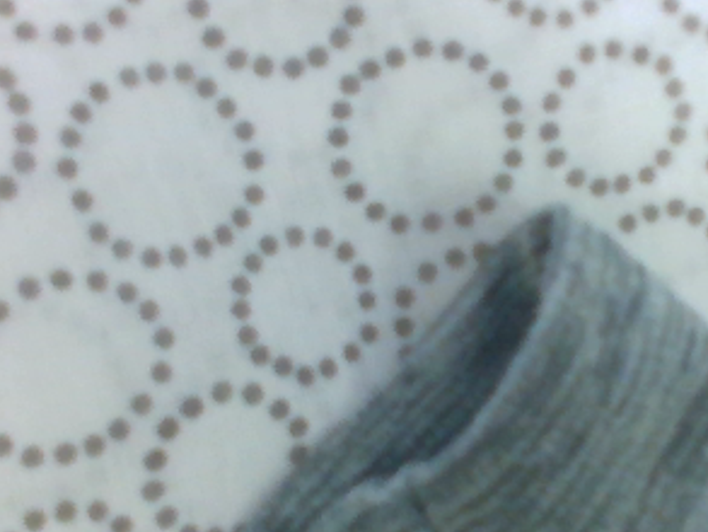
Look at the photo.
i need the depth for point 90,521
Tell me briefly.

Around 13.3 cm.

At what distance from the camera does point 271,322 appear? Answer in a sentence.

I'd estimate 13.9 cm.

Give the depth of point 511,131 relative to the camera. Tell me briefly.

14.5 cm or so.

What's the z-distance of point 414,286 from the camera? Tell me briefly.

Maybe 14.2 cm.

